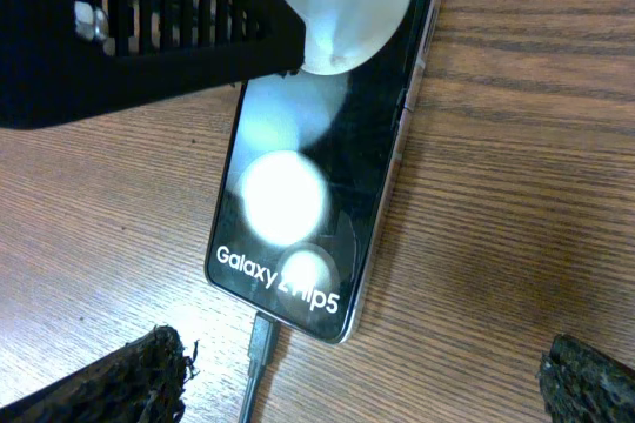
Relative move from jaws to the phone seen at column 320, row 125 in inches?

0.7 inches to the left / 1.7 inches up / 2.5 inches forward

